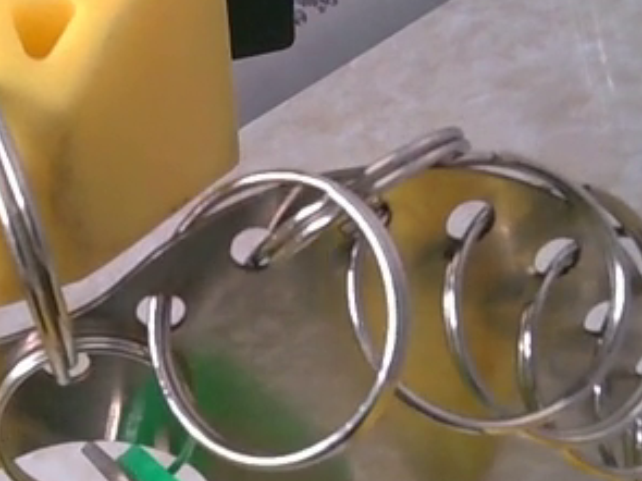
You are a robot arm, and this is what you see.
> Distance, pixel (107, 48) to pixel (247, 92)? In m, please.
Straight line: 0.742 m.
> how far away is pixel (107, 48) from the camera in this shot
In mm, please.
67 mm.
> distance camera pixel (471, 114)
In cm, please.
That's 62.9 cm.
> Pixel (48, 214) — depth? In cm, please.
Its depth is about 6.5 cm.
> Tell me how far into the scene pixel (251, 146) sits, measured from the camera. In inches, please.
Its depth is about 28.4 in.
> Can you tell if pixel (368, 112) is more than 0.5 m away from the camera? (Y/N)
Y.
